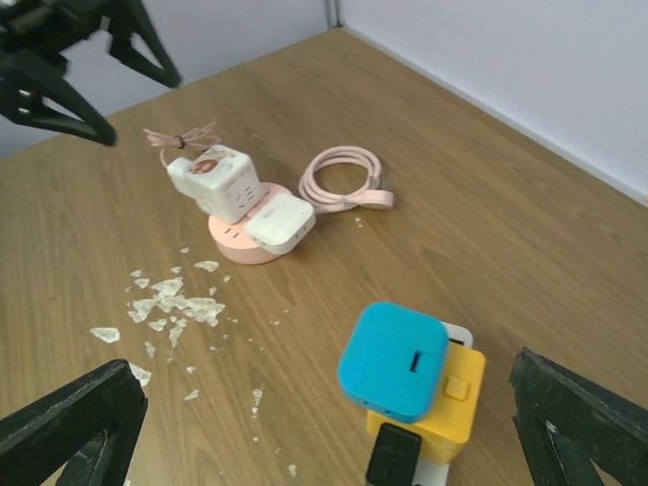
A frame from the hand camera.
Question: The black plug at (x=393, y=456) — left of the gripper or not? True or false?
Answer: false

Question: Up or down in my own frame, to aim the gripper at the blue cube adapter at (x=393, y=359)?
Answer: down

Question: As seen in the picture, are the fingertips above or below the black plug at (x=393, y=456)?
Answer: above

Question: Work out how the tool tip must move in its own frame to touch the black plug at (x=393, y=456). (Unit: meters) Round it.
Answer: 0.04 right, 0.14 down and 0.08 forward

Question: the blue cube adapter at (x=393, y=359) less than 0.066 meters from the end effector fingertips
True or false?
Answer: false

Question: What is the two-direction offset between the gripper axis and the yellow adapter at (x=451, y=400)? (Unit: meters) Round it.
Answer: 0.07 right and 0.11 down

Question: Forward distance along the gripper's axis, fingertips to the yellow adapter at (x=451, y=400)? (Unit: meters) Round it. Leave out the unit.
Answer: 0.09

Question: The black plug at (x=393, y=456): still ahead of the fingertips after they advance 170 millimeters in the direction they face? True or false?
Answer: false

